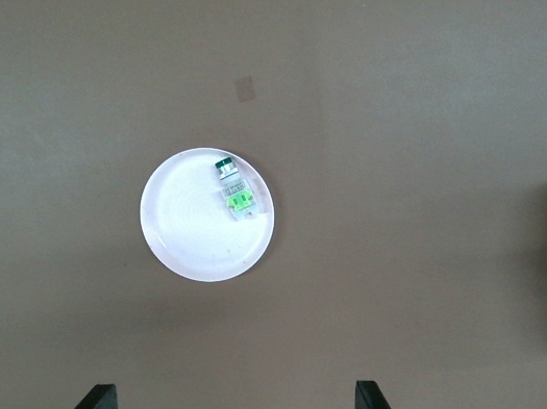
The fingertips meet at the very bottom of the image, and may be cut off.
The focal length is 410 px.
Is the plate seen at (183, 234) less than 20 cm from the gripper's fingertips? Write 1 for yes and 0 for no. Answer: 0
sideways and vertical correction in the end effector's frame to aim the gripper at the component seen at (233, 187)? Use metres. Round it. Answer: 0.03 m left, 0.10 m up
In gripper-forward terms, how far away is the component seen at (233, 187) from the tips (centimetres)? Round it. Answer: 38 cm
